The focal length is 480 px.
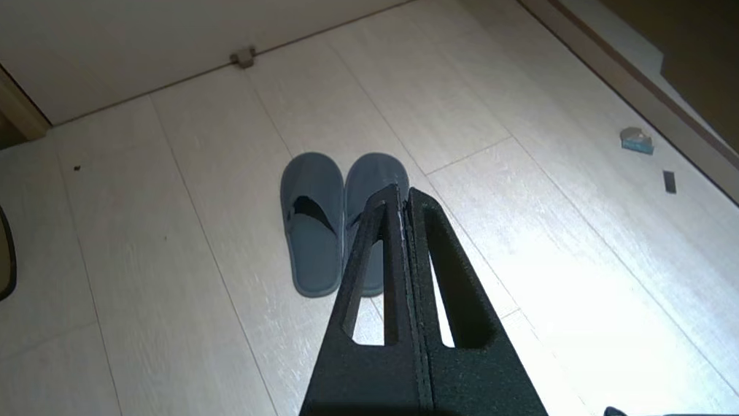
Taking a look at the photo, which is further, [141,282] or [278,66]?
[278,66]

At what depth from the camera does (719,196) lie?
33.27 inches

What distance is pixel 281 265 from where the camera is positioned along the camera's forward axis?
2.512ft

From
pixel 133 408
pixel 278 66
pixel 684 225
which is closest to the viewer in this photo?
pixel 133 408

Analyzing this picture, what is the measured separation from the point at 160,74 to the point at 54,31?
0.195m

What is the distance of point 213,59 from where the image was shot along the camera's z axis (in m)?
0.976

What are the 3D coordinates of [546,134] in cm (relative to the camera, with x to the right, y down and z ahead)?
(34.1, -14.1, 91.5)

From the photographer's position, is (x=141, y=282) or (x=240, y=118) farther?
(x=240, y=118)

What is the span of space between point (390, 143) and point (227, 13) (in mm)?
402

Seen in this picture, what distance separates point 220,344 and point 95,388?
186 millimetres

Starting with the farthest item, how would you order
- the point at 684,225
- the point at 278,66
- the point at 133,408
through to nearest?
1. the point at 278,66
2. the point at 684,225
3. the point at 133,408

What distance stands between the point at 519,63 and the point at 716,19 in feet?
1.262

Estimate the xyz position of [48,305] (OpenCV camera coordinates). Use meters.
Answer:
(-0.512, 0.155, 0.733)

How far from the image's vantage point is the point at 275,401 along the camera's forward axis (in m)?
0.654

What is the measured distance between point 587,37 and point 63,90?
1.030 meters

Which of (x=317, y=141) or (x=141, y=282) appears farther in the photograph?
(x=317, y=141)

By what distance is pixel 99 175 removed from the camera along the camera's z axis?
2.810 ft

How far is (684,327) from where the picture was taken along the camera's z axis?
0.722 m

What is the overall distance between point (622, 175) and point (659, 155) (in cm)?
9.4

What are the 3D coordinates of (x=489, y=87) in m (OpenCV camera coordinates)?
(0.245, -0.245, 0.976)

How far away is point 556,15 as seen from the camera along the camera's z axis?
1022 mm

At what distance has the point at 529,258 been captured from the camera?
779mm

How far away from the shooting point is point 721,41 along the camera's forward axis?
36.56 inches
